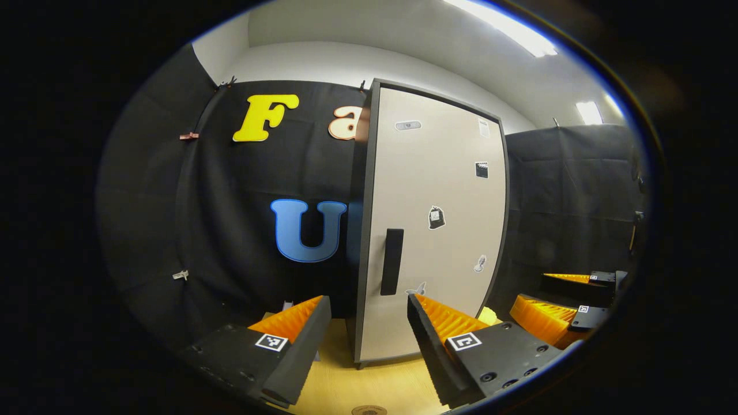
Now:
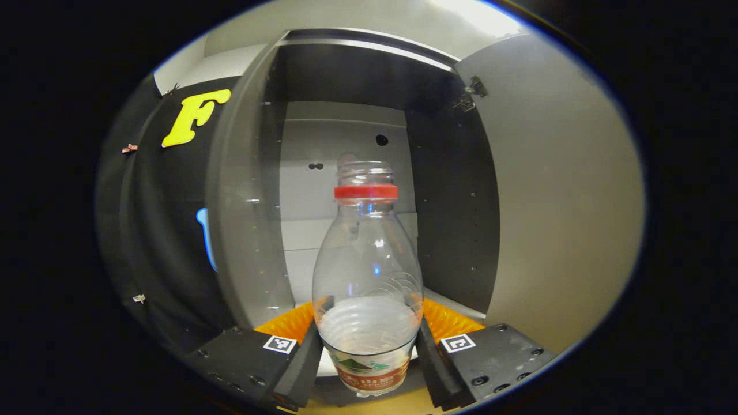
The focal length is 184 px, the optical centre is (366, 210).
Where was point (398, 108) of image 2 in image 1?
hidden
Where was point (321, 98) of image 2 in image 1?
hidden
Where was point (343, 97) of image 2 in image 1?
hidden
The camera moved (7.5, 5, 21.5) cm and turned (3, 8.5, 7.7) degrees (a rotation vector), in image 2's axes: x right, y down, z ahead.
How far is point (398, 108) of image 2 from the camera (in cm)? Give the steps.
In image 1: hidden, so can't triangulate
Depth ~ 49.1 cm
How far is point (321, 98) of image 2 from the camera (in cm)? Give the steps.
In image 1: hidden, so can't triangulate
Depth ~ 42.0 cm
